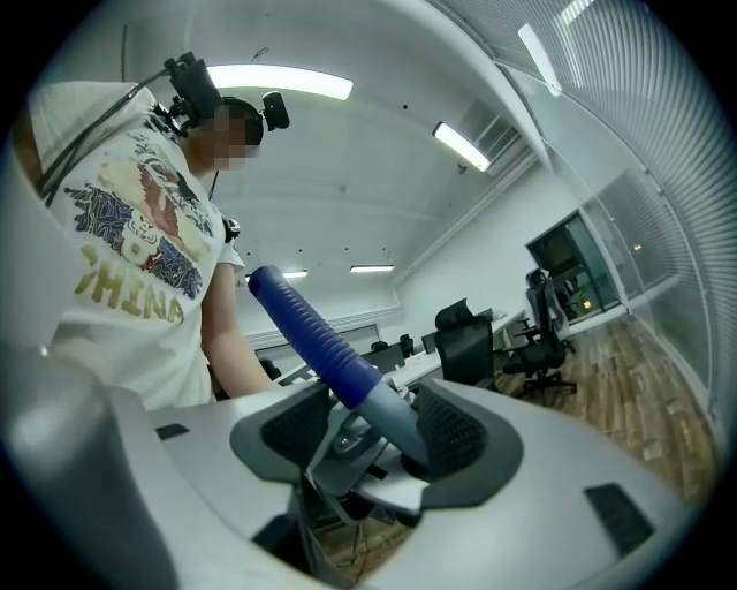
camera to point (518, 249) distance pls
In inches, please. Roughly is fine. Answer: 105
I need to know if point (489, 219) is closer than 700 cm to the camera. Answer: Yes
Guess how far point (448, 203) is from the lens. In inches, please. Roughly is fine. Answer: 141
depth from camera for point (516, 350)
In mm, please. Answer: 1214
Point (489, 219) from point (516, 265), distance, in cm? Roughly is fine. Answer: 108
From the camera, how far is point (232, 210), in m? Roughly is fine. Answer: 2.17
